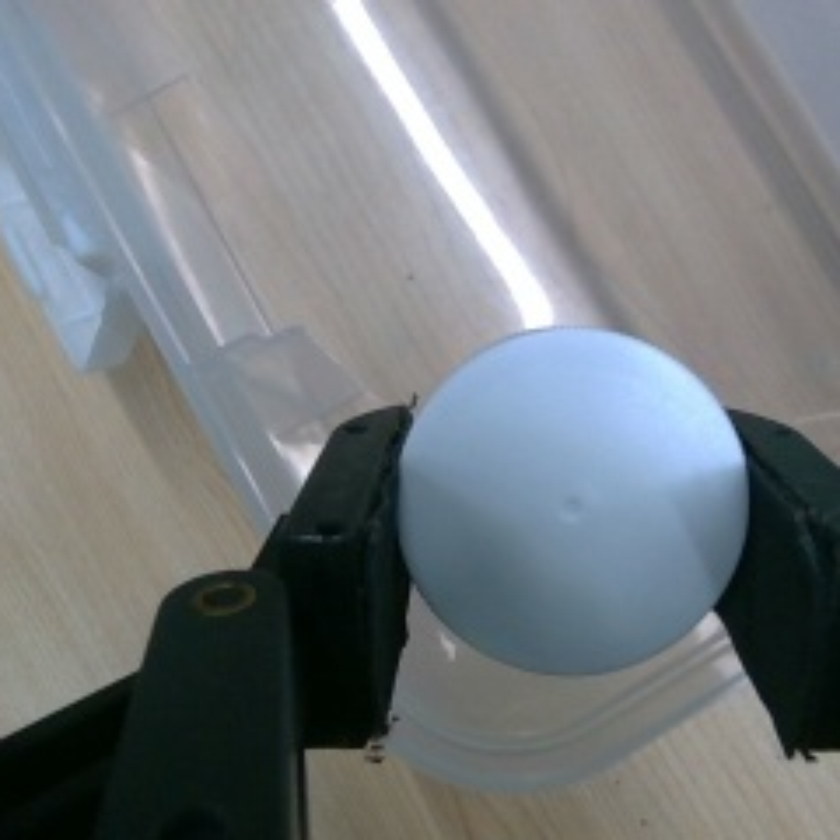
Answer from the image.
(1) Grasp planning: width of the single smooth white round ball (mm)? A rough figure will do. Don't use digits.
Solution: forty millimetres
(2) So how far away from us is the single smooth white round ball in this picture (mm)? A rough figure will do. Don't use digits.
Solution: eighty-five millimetres
